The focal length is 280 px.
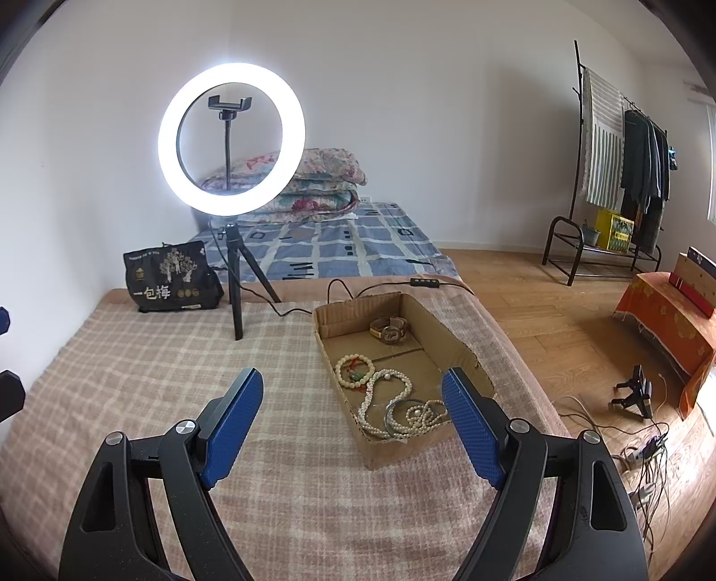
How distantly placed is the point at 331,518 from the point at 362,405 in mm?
148

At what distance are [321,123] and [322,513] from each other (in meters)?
1.673

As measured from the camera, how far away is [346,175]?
1044 millimetres

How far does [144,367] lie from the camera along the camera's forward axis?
37.1 centimetres

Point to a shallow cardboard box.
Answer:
[466,362]

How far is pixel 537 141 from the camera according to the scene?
1350mm

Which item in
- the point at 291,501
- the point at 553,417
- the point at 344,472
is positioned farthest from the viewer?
the point at 553,417

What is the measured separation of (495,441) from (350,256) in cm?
78.7

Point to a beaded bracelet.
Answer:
(354,371)

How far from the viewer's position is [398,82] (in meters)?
1.225

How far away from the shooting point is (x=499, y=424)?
0.073m

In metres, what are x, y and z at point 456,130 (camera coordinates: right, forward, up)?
(0.639, 1.370, 1.019)

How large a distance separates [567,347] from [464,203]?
1.116m

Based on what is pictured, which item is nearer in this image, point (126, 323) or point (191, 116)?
point (191, 116)

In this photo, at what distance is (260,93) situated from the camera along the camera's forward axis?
313 mm

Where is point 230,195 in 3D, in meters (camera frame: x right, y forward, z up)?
(-0.198, 0.395, 0.166)

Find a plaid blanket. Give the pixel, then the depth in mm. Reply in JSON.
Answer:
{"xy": [179, 402], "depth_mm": 320}

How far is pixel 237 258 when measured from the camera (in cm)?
45.7

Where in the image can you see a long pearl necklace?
[389, 423]

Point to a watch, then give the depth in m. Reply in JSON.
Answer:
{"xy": [390, 331], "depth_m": 0.430}

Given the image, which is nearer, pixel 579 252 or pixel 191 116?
pixel 191 116

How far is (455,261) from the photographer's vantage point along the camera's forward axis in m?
1.582
